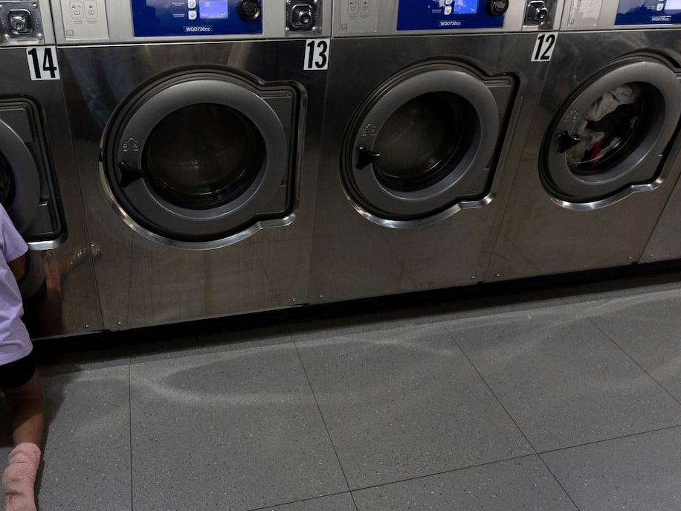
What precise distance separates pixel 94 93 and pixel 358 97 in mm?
644

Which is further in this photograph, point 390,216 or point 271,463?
point 390,216

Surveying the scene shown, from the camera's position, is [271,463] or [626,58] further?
[626,58]

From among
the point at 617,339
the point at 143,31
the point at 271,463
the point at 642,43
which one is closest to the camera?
the point at 143,31

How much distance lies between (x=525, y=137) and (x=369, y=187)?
480 millimetres

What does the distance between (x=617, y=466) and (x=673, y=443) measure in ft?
0.65

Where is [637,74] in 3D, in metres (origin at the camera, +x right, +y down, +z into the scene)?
(0.80, -0.51, 1.64)

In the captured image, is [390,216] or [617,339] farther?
[617,339]

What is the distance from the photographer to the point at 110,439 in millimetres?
1322

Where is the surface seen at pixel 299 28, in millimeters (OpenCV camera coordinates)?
(-98, -522, 1211)

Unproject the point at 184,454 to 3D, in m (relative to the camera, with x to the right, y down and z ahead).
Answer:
(-0.39, 0.49, 1.33)

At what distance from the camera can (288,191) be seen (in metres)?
1.47

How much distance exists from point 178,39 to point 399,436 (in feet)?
3.67

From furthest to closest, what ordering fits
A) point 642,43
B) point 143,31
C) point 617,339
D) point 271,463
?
point 617,339 → point 642,43 → point 271,463 → point 143,31

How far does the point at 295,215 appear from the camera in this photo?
1.51 metres

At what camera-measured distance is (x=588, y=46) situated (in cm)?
155

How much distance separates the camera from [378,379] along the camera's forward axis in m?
1.64

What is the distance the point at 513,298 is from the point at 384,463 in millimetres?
903

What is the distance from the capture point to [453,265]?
1841mm

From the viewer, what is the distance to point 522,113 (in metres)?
1.60

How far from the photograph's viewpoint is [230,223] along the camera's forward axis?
1.43m

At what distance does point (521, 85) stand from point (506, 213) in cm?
41

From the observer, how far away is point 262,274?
1.58 meters
